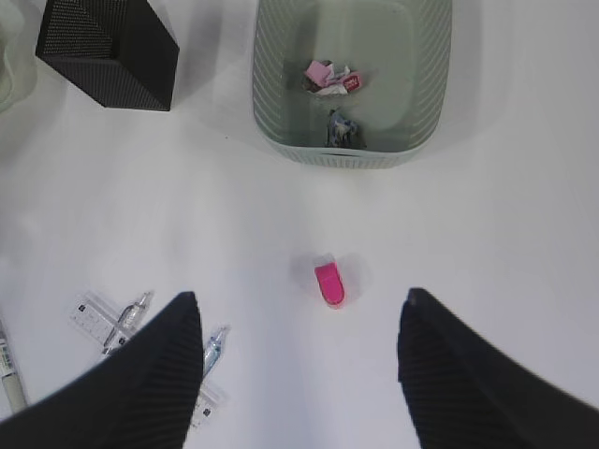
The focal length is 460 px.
How far from the camera would you say pixel (520,124) is?
43.1 centimetres

Could you estimate how far pixel (508,50) is from the camera?
44.6 centimetres

Pixel (404,103) — depth?
44.5 centimetres

Checking: how far is pixel (52,263) from my camera right now?
45.2 centimetres

If I'm looking through this camera, how far away is pixel (501,40)?
44.9 centimetres

For the log: distance between pixel (520,124) and pixel (404,103)?
10.8 centimetres

